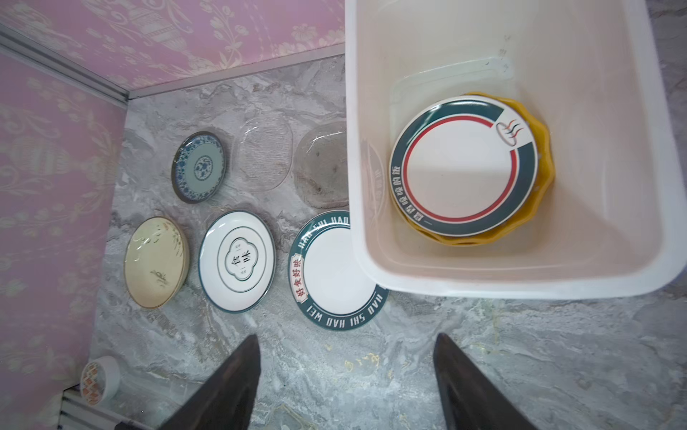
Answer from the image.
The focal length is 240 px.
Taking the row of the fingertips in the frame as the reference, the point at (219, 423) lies below it.
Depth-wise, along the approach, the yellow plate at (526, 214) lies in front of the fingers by 199 millimeters.
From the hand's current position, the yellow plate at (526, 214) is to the right.
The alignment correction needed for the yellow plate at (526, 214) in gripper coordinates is 219 millimeters right and 46 millimeters down.
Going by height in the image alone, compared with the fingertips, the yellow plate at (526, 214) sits higher.
